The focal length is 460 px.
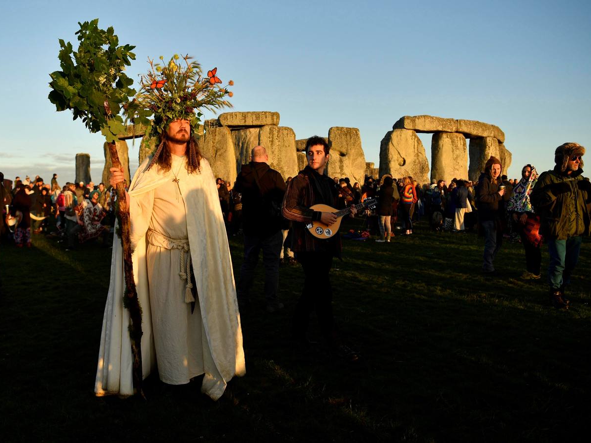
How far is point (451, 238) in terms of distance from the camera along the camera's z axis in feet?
45.4

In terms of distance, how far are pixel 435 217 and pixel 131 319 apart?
46.3 ft

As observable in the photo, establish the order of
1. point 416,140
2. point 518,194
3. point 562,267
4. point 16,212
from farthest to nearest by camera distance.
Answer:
point 416,140
point 16,212
point 518,194
point 562,267

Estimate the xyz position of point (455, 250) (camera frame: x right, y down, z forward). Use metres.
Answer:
(4.02, 0.72, 11.54)

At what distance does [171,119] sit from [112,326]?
1670 millimetres

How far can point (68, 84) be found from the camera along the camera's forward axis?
2918 mm

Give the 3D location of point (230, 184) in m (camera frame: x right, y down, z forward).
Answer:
(-3.16, -1.81, 22.25)

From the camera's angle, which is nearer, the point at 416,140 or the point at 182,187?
the point at 182,187

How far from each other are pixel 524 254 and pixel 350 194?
7.42 metres

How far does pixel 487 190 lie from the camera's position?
8.21 m

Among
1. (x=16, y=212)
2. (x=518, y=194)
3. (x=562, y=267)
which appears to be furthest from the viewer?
(x=16, y=212)

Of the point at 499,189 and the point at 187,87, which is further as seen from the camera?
the point at 499,189

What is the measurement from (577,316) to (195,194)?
501 cm

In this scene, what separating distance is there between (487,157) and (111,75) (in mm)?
25329

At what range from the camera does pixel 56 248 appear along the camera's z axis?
40.7ft

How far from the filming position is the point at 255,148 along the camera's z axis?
666 centimetres

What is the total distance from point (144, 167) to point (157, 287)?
0.99 m

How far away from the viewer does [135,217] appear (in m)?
3.56

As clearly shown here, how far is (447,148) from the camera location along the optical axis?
79.8ft

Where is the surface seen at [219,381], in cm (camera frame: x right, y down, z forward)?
(-62, 129, 369)

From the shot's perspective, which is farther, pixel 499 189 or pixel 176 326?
pixel 499 189

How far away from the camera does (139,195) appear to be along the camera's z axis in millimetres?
3561

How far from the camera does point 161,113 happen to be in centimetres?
348
